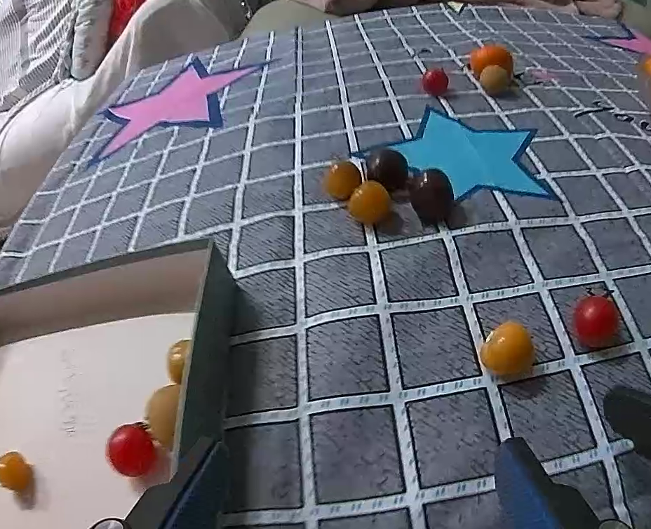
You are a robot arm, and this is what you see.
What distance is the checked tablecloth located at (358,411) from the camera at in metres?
About 0.166 meters
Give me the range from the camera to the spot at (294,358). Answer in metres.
About 0.190 meters
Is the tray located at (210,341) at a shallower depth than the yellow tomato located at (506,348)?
No
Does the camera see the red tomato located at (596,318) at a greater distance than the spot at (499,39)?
No
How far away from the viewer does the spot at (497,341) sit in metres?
About 0.158 meters
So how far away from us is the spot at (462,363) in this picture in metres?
About 0.172 meters
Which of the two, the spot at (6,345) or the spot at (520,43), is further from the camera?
The spot at (520,43)
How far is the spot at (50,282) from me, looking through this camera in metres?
About 0.222 meters
